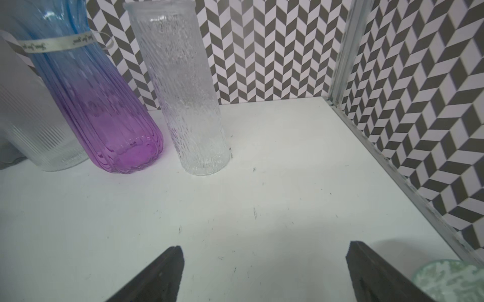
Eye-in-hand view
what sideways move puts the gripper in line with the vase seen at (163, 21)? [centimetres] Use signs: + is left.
8
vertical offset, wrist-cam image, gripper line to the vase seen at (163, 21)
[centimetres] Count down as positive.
-12
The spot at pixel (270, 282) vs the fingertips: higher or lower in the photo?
lower
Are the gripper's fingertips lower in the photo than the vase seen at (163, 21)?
yes
